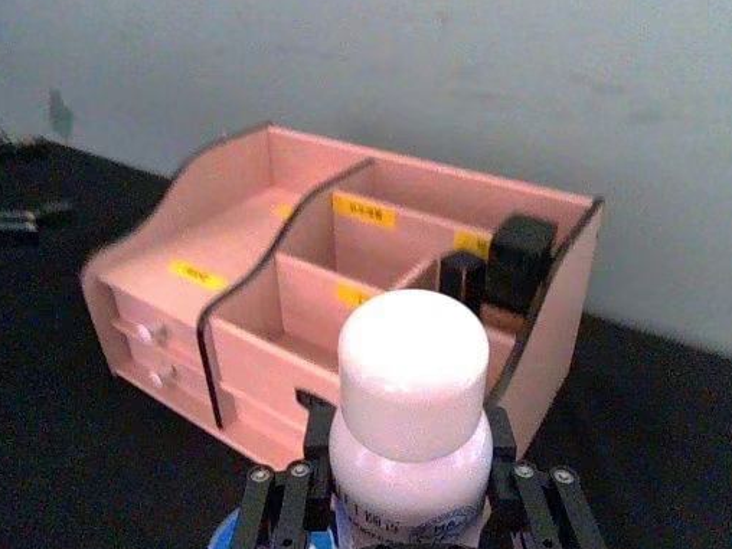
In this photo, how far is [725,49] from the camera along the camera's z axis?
0.342m

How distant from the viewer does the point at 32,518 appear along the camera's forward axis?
1.070 ft

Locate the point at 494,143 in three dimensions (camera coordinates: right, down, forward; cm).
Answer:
(10.6, -10.8, 46.1)

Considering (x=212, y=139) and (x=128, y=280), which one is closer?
(x=128, y=280)

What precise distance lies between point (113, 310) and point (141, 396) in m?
0.064

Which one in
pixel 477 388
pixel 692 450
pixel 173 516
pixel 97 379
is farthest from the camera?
pixel 97 379

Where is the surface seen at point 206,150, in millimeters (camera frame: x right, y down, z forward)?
(-119, -93, 424)

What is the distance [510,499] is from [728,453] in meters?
0.285

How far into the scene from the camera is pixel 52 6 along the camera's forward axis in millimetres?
708

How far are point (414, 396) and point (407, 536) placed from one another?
42 mm

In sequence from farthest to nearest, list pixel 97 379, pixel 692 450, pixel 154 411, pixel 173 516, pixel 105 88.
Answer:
pixel 105 88, pixel 97 379, pixel 154 411, pixel 692 450, pixel 173 516

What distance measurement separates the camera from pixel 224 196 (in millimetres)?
453

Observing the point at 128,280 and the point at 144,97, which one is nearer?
the point at 128,280

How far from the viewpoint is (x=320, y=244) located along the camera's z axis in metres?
0.392

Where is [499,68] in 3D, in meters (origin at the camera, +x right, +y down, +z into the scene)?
(0.103, -0.160, 0.429)

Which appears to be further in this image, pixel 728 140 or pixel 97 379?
pixel 97 379

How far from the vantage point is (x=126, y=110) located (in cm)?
72.4

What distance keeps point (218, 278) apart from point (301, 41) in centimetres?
26.7

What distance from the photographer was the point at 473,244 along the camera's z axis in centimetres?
33.5

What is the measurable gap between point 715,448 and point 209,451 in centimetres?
31.3

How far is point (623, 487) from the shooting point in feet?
1.069

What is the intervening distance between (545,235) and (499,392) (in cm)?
8.3

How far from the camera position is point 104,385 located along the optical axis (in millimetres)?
414
